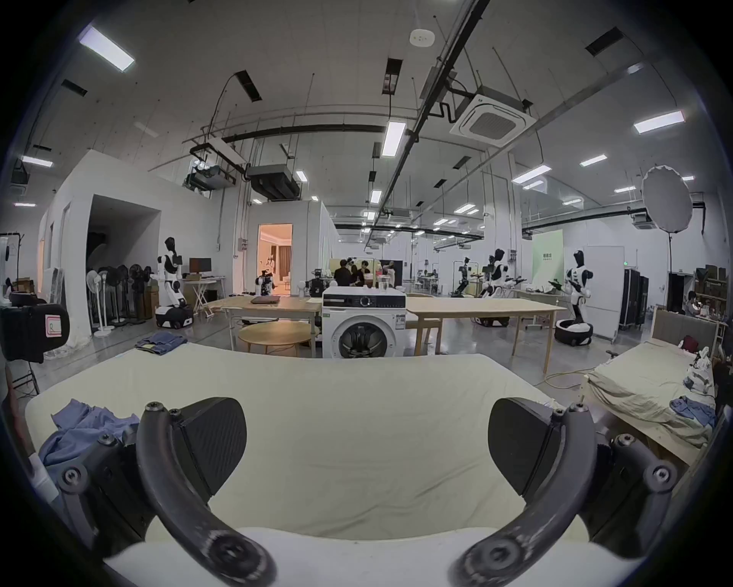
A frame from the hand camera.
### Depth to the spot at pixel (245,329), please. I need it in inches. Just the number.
72.7

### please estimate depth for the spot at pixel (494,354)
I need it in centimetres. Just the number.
240.4

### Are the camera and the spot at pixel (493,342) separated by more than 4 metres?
no

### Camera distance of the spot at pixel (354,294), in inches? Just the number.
56.9

